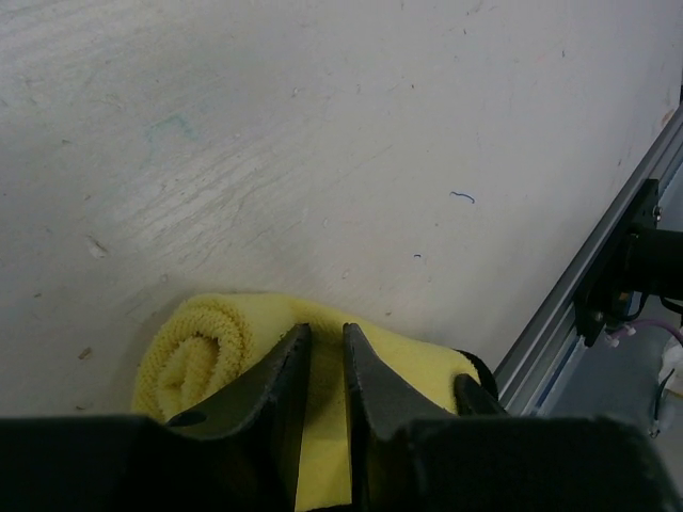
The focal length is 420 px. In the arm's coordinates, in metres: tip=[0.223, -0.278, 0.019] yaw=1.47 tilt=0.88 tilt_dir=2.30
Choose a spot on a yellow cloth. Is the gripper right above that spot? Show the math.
Yellow cloth: pixel (217, 335)
Where the gripper would land: (325, 328)
Gap right in the image ≈ -0.040 m
Gap up in the image ≈ 0.009 m
Image right, in the arm's axes = (cos(yaw), sin(yaw)) = (cos(1.47), sin(1.47)) = (0.101, 0.995)
Image up, in the arm's axes = (-sin(yaw), cos(yaw)) = (-0.995, 0.101)
Move = gap right · image right + gap up · image up = -0.040 · (0.101, 0.995) + 0.009 · (-0.995, 0.101) = (-0.013, -0.039) m
Goal = tip + move = (0.223, -0.278) + (-0.013, -0.039) = (0.210, -0.317) m
Distance to move = √((-0.013)² + (-0.039)²) = 0.041 m
Lined up (within 0.02 m)? 0.041 ≥ 0.02, so no
